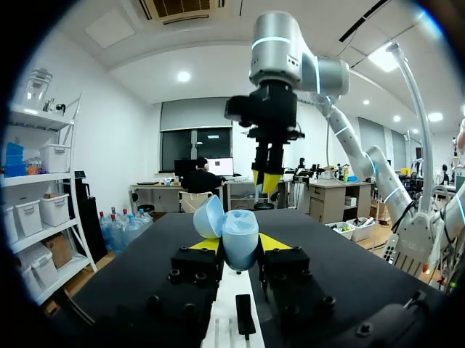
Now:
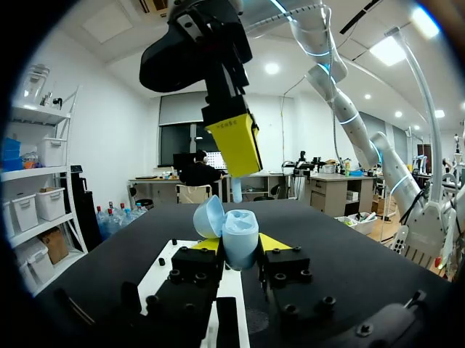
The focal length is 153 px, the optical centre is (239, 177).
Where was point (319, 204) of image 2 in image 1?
[318, 210]
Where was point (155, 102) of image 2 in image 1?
[157, 108]
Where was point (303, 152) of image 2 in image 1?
[302, 159]
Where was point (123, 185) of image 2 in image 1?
[125, 191]
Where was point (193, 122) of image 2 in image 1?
[194, 128]
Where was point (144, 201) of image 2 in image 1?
[145, 206]
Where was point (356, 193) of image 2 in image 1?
[354, 199]
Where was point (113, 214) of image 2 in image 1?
[116, 220]
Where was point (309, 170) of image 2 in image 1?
[308, 177]
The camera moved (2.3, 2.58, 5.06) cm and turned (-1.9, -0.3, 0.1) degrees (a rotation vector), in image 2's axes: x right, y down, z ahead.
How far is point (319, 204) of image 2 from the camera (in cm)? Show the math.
Match in image 1: (318, 210)
Lens distortion: too large to triangulate
Depth by eye ≈ 174.4 cm
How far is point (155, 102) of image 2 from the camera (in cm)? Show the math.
Match in image 1: (157, 108)
Lens distortion: too large to triangulate
Depth by eye ≈ 277.0 cm
